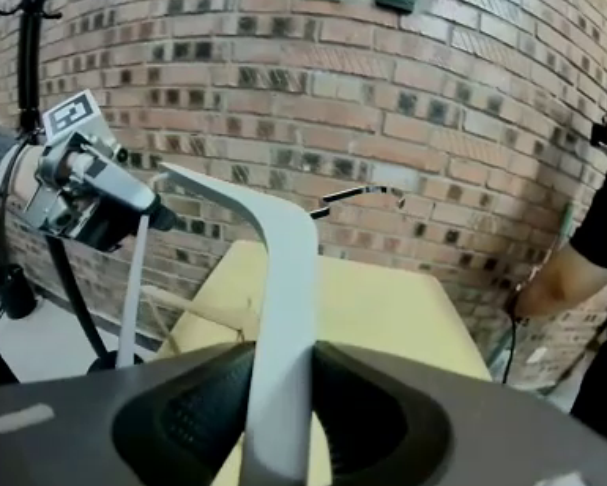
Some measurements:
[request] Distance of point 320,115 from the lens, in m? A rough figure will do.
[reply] Approx. 0.50 m
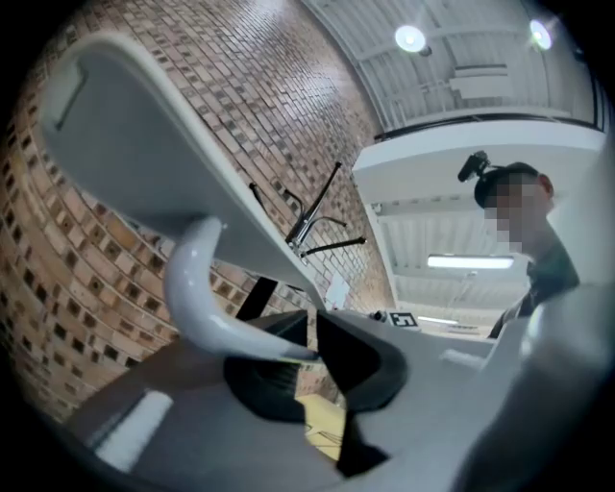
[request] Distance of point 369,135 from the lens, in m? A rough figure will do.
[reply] Approx. 1.82 m
